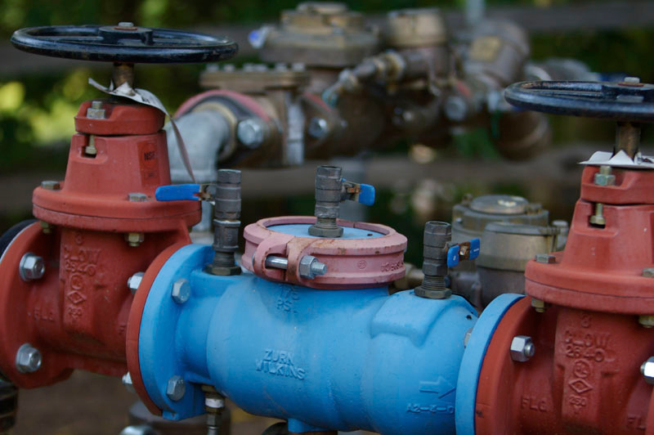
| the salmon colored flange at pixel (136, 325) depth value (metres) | 1.52 |
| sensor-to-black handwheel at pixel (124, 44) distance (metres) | 1.54 |
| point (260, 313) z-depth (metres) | 1.49 |
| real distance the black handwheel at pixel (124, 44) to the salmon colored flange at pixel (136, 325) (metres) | 0.31 |
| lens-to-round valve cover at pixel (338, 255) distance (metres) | 1.41 |
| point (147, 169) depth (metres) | 1.57 |
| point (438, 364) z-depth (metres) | 1.39 |
